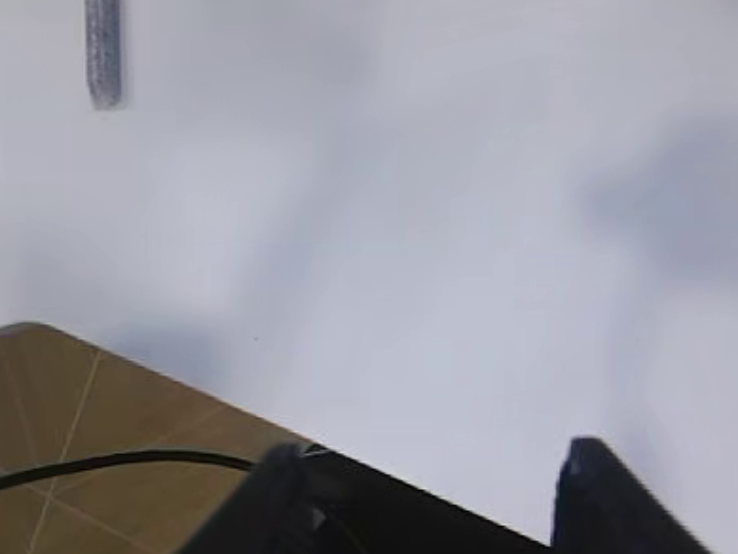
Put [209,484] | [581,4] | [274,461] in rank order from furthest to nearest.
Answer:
[209,484] → [581,4] → [274,461]

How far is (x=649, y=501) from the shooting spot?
95 mm

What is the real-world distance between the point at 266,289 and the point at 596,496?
14.17 inches

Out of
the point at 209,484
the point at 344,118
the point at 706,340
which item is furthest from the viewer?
the point at 209,484

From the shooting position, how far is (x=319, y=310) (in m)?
0.438

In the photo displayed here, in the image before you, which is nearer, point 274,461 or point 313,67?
point 274,461

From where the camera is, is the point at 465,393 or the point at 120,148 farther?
the point at 120,148

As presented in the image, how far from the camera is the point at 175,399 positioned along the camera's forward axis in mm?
1396

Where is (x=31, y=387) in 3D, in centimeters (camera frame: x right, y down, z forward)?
(-52.6, 17.4, 150.9)

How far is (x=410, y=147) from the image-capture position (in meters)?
0.428

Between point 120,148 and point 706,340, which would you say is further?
point 120,148

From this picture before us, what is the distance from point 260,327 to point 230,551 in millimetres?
361

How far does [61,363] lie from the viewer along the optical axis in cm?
148.8

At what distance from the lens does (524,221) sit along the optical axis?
40.3cm

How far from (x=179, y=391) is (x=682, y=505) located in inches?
43.64

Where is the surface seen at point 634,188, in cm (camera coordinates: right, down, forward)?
(11.2, -3.7, 38.5)

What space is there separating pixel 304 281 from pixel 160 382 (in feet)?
3.344

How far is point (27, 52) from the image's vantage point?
20.64 inches

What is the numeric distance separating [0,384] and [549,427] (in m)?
1.326

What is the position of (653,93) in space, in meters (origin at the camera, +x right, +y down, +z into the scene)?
(0.120, -0.077, 0.386)

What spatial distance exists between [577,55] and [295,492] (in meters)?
0.335

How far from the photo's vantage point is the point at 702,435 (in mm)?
364

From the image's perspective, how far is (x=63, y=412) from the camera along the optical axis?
1479 mm
